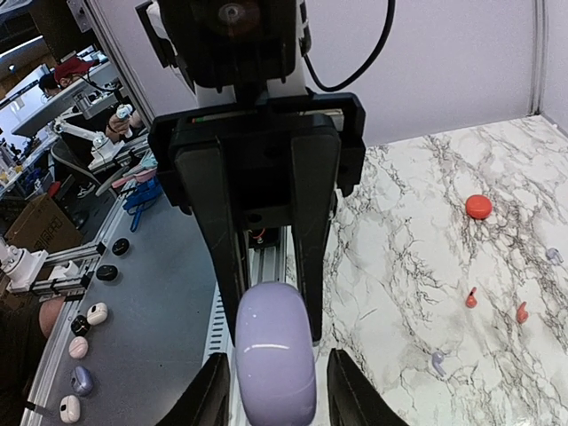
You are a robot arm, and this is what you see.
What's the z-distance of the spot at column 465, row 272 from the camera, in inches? It's about 15.2 inches away.
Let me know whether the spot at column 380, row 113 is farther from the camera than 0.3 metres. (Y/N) Y
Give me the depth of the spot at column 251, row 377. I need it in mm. 67 millimetres, roughly.
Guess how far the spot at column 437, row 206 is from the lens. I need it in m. About 0.493 metres.
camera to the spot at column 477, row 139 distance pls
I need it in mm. 580 millimetres, roughly.
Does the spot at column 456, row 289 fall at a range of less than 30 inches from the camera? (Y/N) Y
